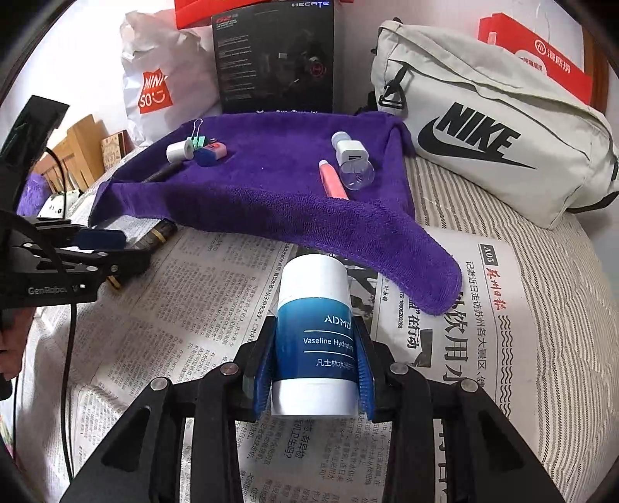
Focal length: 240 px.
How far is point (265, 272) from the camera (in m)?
0.153
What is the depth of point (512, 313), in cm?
11.6
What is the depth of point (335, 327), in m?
0.092
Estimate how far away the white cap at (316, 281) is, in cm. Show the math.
True span ≈ 3.2 cm
Edge pixels: (281, 281), (347, 282)
Span in pixels = sqrt((347 - 281)^2 + (282 - 281)^2) = 66 px
Depth = focal length * true span / span in pixels = 240 * 3.2 / 66 = 11.6 cm
